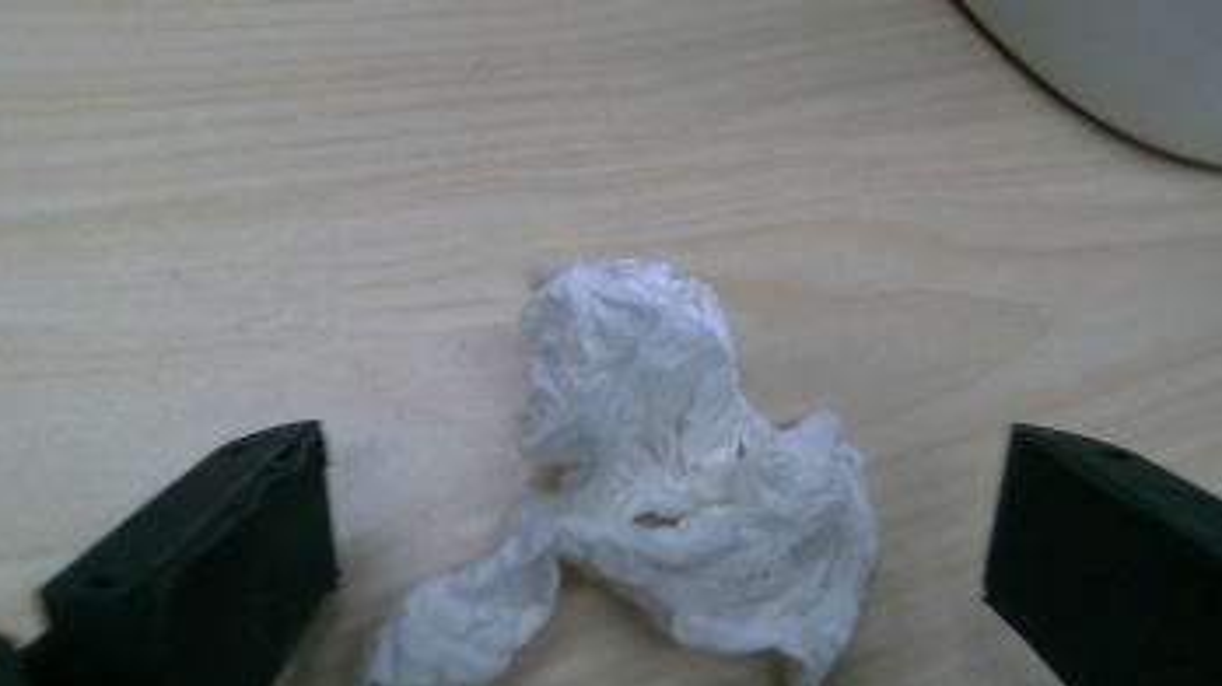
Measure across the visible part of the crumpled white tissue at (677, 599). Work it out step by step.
Real size ≈ 4.7 cm
Endpoints: (507, 521), (831, 670)
Size in the image = √((831 - 507)² + (670 - 521)²) = 357 px
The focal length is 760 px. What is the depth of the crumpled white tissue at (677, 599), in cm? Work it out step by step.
Depth = focal length · real size / size in the image = 760 · 4.7 / 357 = 10.0 cm
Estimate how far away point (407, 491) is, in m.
0.110
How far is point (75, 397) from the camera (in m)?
0.111
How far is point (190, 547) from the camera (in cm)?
6.4
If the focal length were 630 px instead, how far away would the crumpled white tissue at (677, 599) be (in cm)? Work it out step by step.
Depth = focal length · real size / size in the image = 630 · 4.7 / 357 = 8.3 cm
